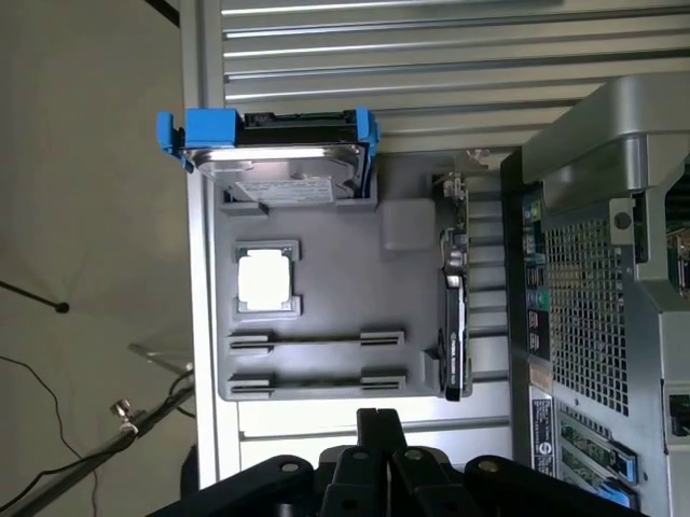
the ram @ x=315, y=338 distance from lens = 14.2 inches.
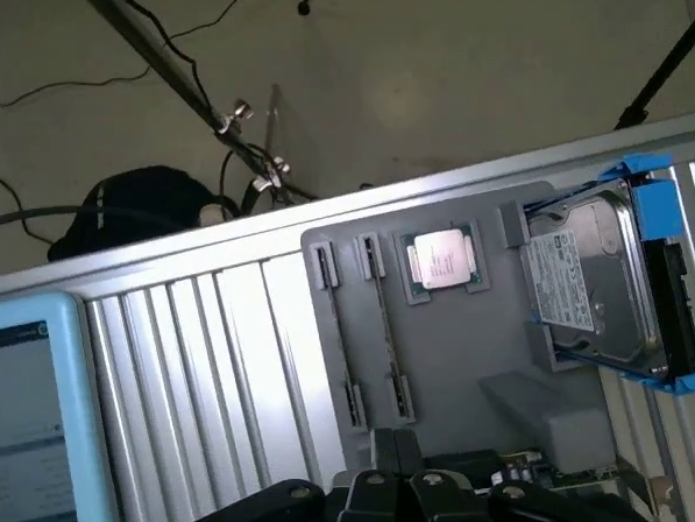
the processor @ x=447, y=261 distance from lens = 13.6 inches.
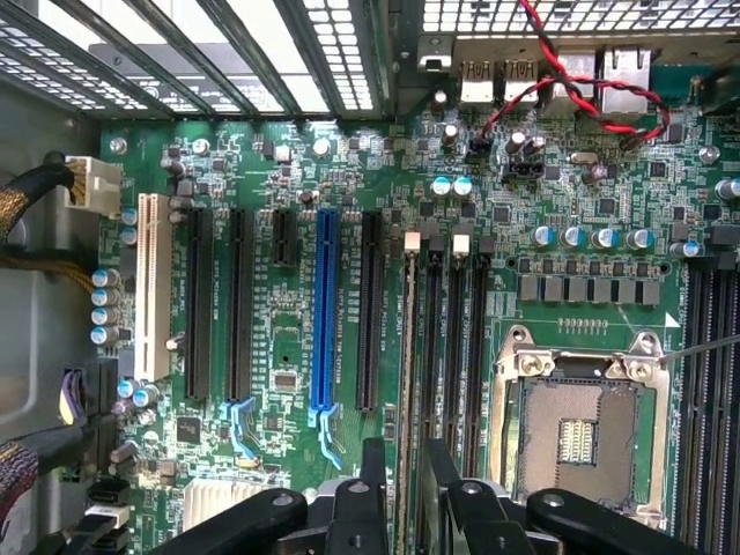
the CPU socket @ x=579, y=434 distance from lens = 8.0 inches.
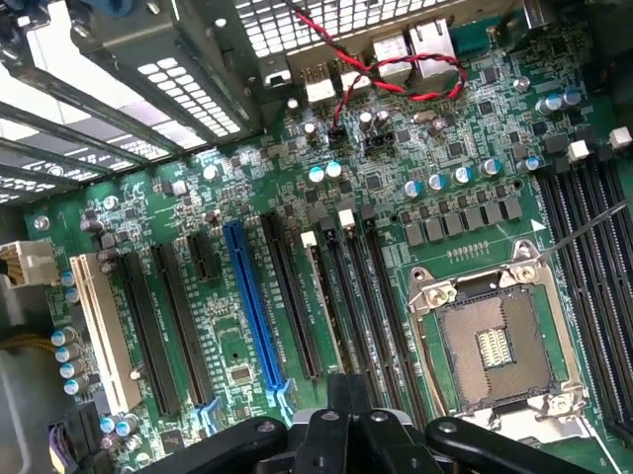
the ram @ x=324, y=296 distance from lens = 8.1 inches.
